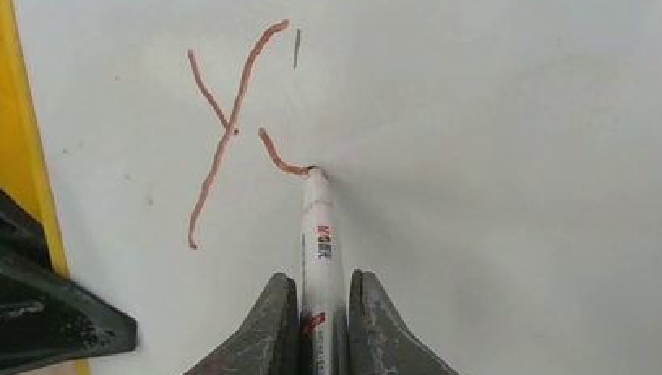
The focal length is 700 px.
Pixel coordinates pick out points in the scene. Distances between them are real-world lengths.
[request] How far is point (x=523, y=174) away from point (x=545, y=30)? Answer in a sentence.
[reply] The direct distance between point (x=523, y=174) and point (x=545, y=30) works out to 1.6 in.
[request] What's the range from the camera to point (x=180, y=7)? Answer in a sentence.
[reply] The range from the camera to point (x=180, y=7) is 8.1 in.
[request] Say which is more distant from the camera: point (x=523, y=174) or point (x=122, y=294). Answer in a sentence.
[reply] Comparing point (x=523, y=174) with point (x=122, y=294), the object at greater depth is point (x=122, y=294).
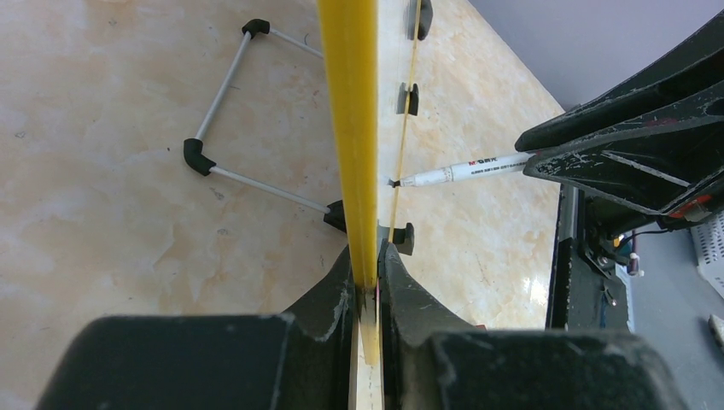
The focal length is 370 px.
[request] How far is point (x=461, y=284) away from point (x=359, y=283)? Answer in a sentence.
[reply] The direct distance between point (x=461, y=284) and point (x=359, y=283) works out to 9.4 in.
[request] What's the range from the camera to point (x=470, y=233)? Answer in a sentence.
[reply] The range from the camera to point (x=470, y=233) is 14.3 in.
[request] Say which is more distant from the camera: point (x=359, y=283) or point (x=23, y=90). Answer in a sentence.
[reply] Comparing point (x=359, y=283) with point (x=23, y=90), the object at greater depth is point (x=23, y=90).
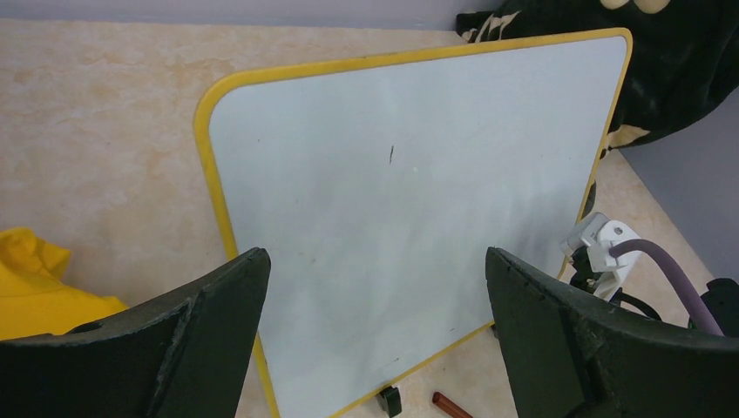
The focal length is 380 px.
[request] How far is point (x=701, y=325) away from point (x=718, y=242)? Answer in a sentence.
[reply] The direct distance between point (x=701, y=325) and point (x=718, y=242) works out to 21.7 in.
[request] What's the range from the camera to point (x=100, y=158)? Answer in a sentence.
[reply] The range from the camera to point (x=100, y=158) is 14.8 in.
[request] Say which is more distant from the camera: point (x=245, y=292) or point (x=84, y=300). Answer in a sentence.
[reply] Comparing point (x=245, y=292) with point (x=84, y=300), the object at greater depth is point (x=84, y=300).
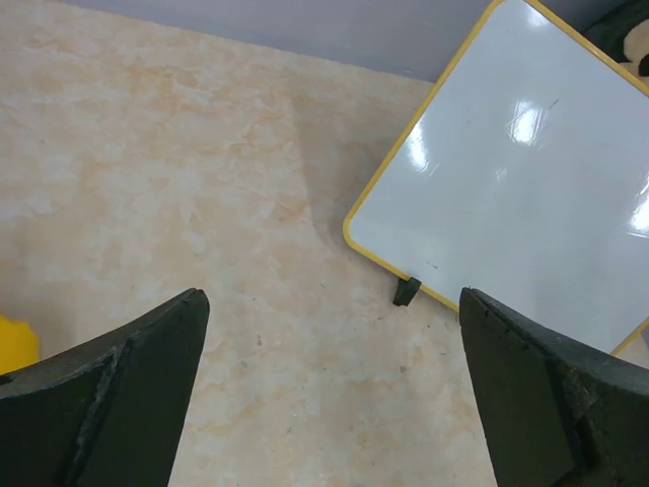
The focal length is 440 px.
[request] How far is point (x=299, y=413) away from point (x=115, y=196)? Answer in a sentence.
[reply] The direct distance between point (x=299, y=413) and point (x=115, y=196) works out to 10.1 in.
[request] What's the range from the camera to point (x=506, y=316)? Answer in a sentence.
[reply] The range from the camera to point (x=506, y=316) is 4.6 in.
